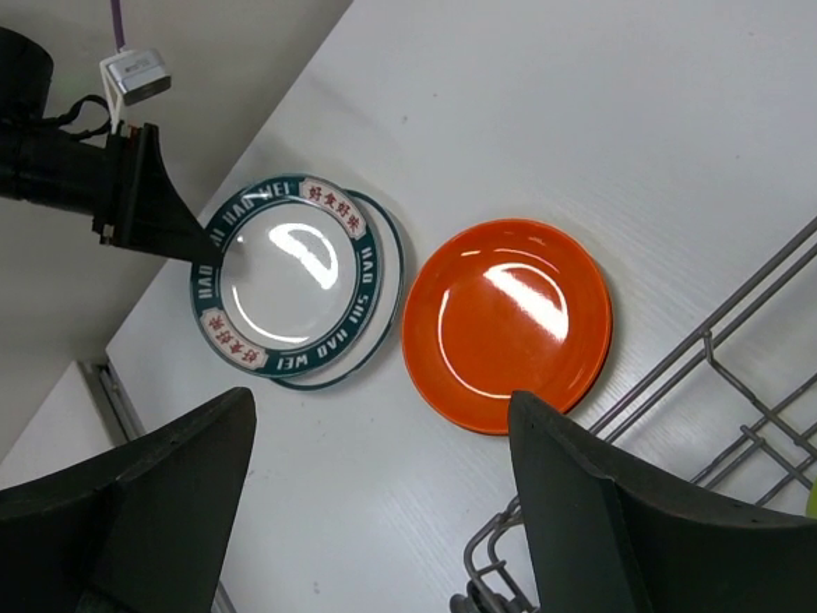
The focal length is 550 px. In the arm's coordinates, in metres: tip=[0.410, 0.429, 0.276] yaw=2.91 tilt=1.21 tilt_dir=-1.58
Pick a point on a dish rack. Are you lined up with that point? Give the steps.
Dish rack: at (486, 610)
Spot straight below the gripper: (582, 453)
Offset right in the picture ≈ -0.037 m
Offset up in the picture ≈ -0.085 m
Picture right, in the arm's axes = (cos(yaw), sin(yaw)) = (cos(2.91), sin(2.91)) = (-0.973, 0.230)
Picture up, in the arm's axes = (-sin(yaw), cos(yaw)) = (-0.230, -0.973)
Move = offset right × picture right + offset up × picture up = -0.037 × (-0.973, 0.230) + (-0.085) × (-0.230, -0.973) = (0.056, 0.074) m
New position = tip + move = (0.410, 0.429) + (0.056, 0.074) = (0.466, 0.503) m
Distance to move = √(0.056² + 0.074²) = 0.093 m
Lined up (within 0.02 m)? 0.093 ≥ 0.02, so no
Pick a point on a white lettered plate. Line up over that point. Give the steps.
White lettered plate: at (291, 296)
Spot straight below the gripper: (582, 453)
Offset right in the picture ≈ -0.246 m
Offset up in the picture ≈ 0.146 m
Picture right, in the arm's axes = (cos(yaw), sin(yaw)) = (cos(2.91), sin(2.91)) = (-0.973, 0.230)
Picture up, in the arm's axes = (-sin(yaw), cos(yaw)) = (-0.230, -0.973)
Move = offset right × picture right + offset up × picture up = -0.246 × (-0.973, 0.230) + 0.146 × (-0.230, -0.973) = (0.206, -0.199) m
New position = tip + move = (0.410, 0.429) + (0.206, -0.199) = (0.616, 0.230) m
Distance to move = √(0.206² + (-0.199)²) = 0.286 m
Lined up already (within 0.02 m)? 0.286 ≥ 0.02, so no
